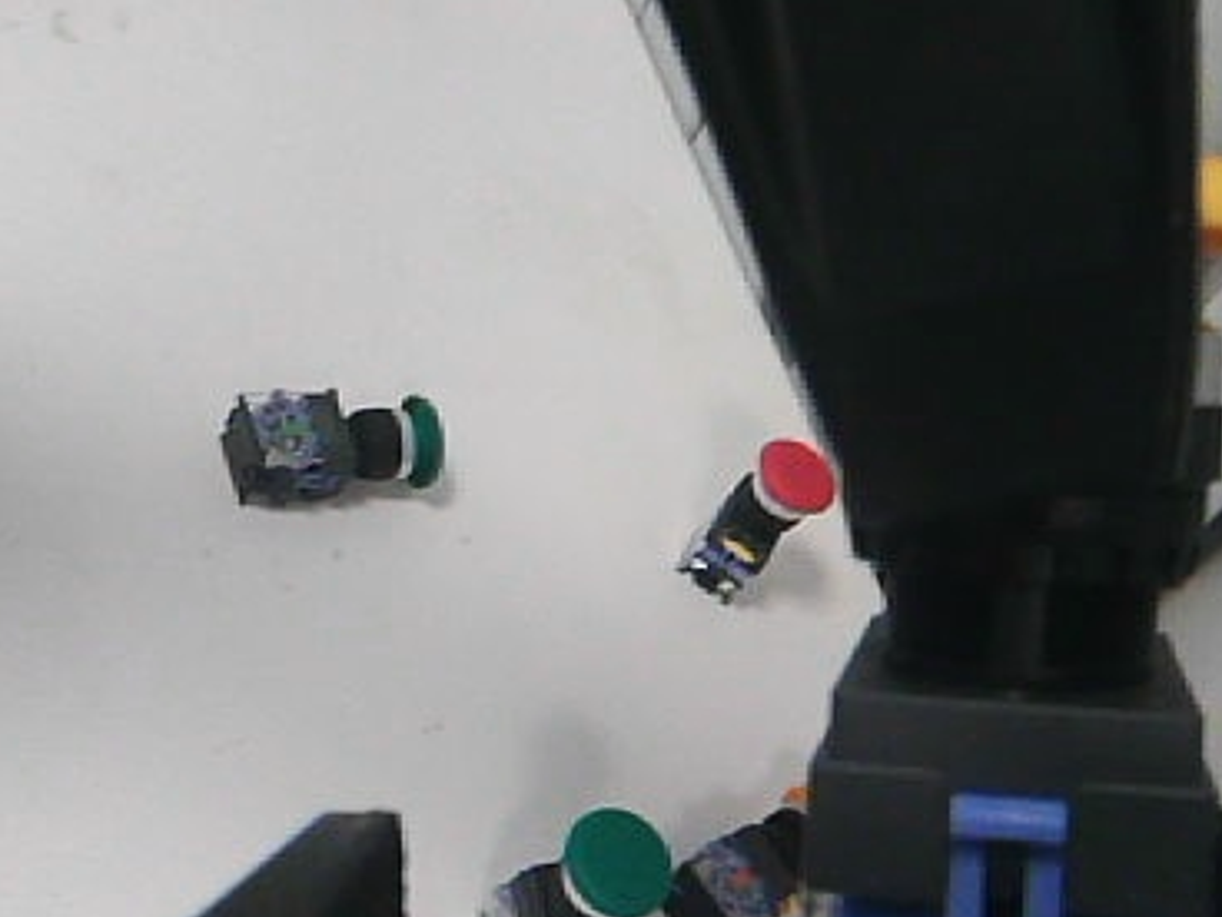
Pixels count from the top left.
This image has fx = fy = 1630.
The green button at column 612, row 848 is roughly 39 millimeters across.
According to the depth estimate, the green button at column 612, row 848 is 540 millimeters from the camera.
